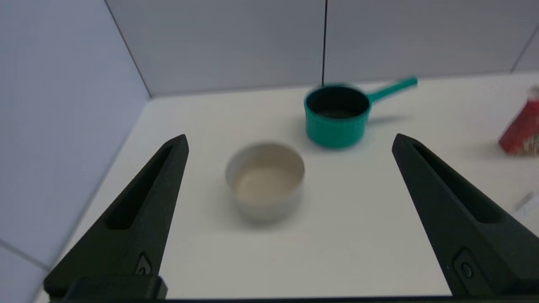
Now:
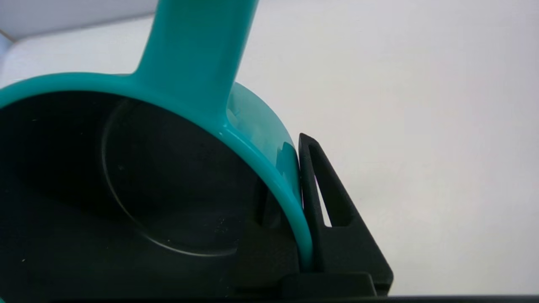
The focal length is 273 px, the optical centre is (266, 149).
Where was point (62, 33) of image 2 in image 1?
[177, 93]
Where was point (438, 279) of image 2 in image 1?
[375, 213]
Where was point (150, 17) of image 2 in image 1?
[228, 89]
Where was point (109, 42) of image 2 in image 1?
[203, 99]
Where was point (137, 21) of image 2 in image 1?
[220, 91]
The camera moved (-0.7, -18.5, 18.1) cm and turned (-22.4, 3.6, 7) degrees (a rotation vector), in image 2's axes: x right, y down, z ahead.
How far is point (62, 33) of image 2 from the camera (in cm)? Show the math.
In image 1: (177, 93)
Lens distortion: small
Corrected for the turn = (177, 93) rotated by (22.4, -3.6, -7) degrees = (125, -22)
Shift in x = 125 − 62 = 63 px
Pixels from centre = 125 − 266 = -141 px
Depth = (focal length × move right − pixels from centre × move ahead) ÷ shift = (273 × (-0.7) − (-141) × 18.1) ÷ 63 = (-191.1 − (-2552.1)) ÷ 63 = 2361 ÷ 63 = 37.5 cm
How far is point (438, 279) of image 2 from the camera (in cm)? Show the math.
In image 1: (375, 213)
Lens distortion: small
Corrected for the turn = (375, 213) rotated by (22.4, -3.6, -7) degrees = (355, 92)
Shift in y = 92 − 279 = -187 px
Pixels from centre = 92 − 149 = -57 px
Depth = (focal length × move down − pixels from centre × move ahead) ÷ shift = (273 × (-18.5) − (-57) × 18.1) ÷ (-187) = (-5050.5 − (-1031.7)) ÷ (-187) = -4018.8 ÷ (-187) = 21.5 cm
